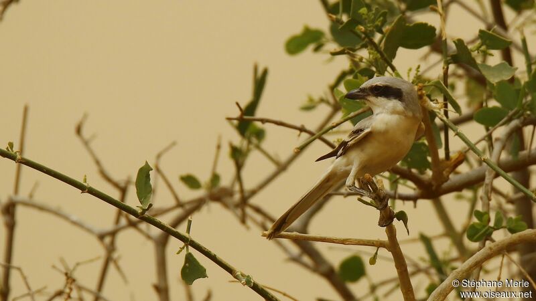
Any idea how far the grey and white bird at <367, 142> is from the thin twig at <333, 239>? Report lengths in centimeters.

14.9 cm

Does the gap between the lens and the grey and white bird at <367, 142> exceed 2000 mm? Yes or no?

no

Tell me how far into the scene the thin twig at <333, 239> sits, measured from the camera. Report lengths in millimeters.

940 mm

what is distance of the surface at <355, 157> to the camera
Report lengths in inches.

41.9 in

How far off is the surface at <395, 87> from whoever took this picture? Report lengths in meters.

1.042 m

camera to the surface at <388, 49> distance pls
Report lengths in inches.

41.8 in

